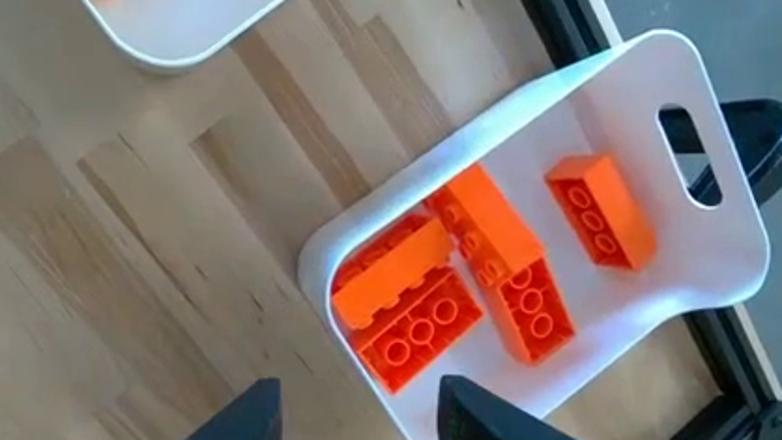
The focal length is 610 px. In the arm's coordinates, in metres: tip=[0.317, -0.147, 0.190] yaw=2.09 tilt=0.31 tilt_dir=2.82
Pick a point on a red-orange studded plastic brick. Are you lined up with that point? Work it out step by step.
Red-orange studded plastic brick: pixel (399, 257)
Where the gripper would land: (236, 272)
Offset right in the image ≈ 0.073 m
Offset up in the image ≈ 0.009 m
Image right, in the arm's axes = (cos(yaw), sin(yaw)) = (cos(2.09), sin(2.09)) = (-0.496, 0.868)
Image up, in the arm's axes = (-sin(yaw), cos(yaw)) = (-0.868, -0.496)
Move = offset right * image right + offset up * image up = 0.073 * (-0.496, 0.868) + 0.009 * (-0.868, -0.496) = (-0.044, 0.059) m
Goal = tip + move = (0.317, -0.147) + (-0.044, 0.059) = (0.273, -0.088) m
Length of the move = sqrt((-0.044)^2 + 0.059^2) = 0.074 m
Lined up (within 0.02 m)? 0.074 >= 0.02, so no
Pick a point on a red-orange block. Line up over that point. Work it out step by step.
Red-orange block: pixel (586, 182)
Where the gripper would land: (236, 272)
Offset right in the image ≈ 0.175 m
Offset up in the image ≈ 0.046 m
Image right, in the arm's axes = (cos(yaw), sin(yaw)) = (cos(2.09), sin(2.09)) = (-0.496, 0.868)
Image up, in the arm's axes = (-sin(yaw), cos(yaw)) = (-0.868, -0.496)
Move = offset right * image right + offset up * image up = 0.175 * (-0.496, 0.868) + 0.046 * (-0.868, -0.496) = (-0.127, 0.129) m
Goal = tip + move = (0.317, -0.147) + (-0.127, 0.129) = (0.190, -0.018) m
Length of the move = sqrt((-0.127)^2 + 0.129^2) = 0.181 m
Lined up already (within 0.02 m)? 0.181 >= 0.02, so no
